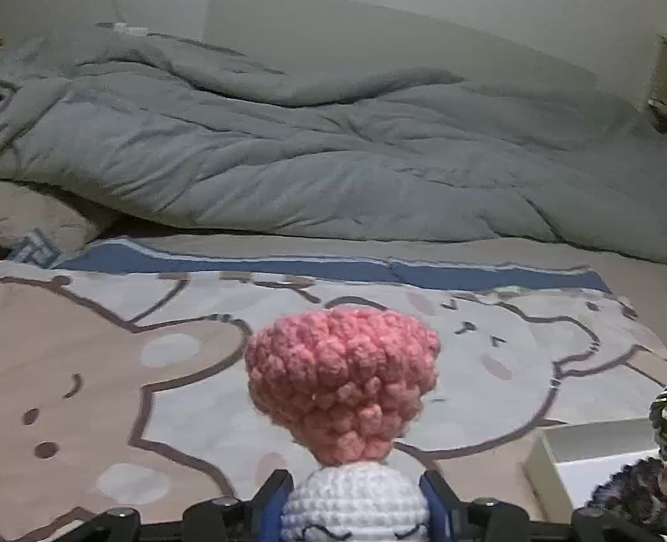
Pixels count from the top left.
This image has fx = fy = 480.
Q1. From where this photo was taken, how far away is the rumpled grey duvet near [345, 164]?
A1. 81.5 centimeters

Q2. am i right that the bear-print blanket near [56, 415] is further from camera than the crochet doll near [350, 467]
Write 1 for yes and 0 for no.
A2. 1

Q3. Find out if pixel [278, 128] is farther than 60 centimeters from the camera
Write 1 for yes and 0 for no.
A3. 1

Q4. Which is nearer to us in this shot, pixel [206, 397] or pixel [588, 9]?
A4. pixel [206, 397]

Q5. Of pixel [233, 307] and pixel [70, 424], is the latter farther from the camera? Write 1 for yes and 0 for no.
A5. 0

Q6. quick check: pixel [210, 361] or pixel [199, 38] closer to cam?
A6. pixel [210, 361]

Q7. What distance separates the rumpled grey duvet near [345, 164] from the crochet doll near [350, 467]?
A7. 73.7 centimeters

